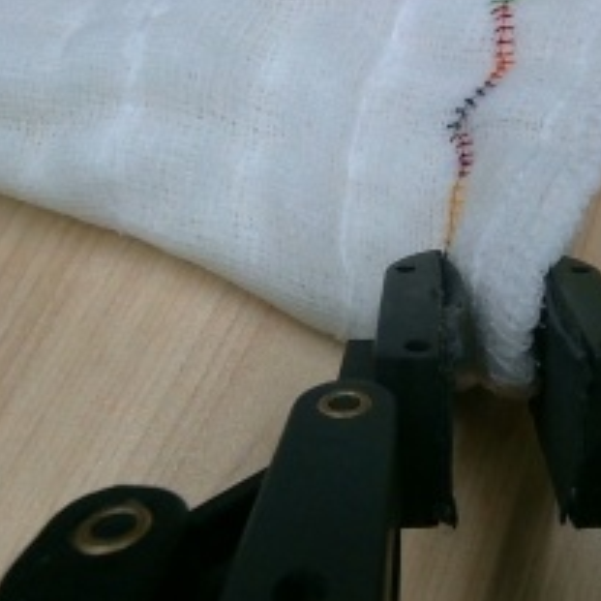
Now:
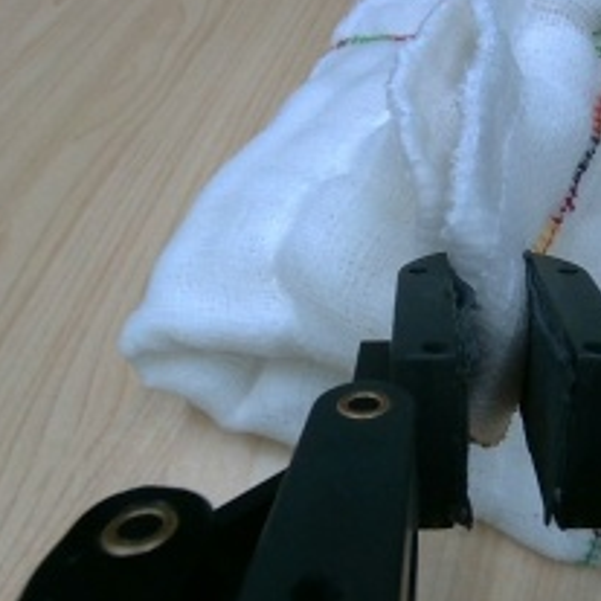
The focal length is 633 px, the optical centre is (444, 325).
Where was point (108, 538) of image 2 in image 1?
on the gripper
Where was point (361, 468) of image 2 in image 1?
on the gripper
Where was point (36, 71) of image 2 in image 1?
out of view
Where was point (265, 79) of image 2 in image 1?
out of view
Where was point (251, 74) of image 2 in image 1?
out of view
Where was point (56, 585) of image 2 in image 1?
on the gripper
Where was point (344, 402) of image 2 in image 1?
on the gripper
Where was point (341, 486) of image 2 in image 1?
on the gripper
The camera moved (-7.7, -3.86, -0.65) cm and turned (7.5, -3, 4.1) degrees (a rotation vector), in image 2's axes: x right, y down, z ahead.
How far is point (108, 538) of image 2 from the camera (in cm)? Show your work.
Same point in image 1: it moves with the camera, so can't triangulate
Depth ~ 5.8 cm
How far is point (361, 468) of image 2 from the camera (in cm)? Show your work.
Same point in image 1: it moves with the camera, so can't triangulate
Depth ~ 6.4 cm
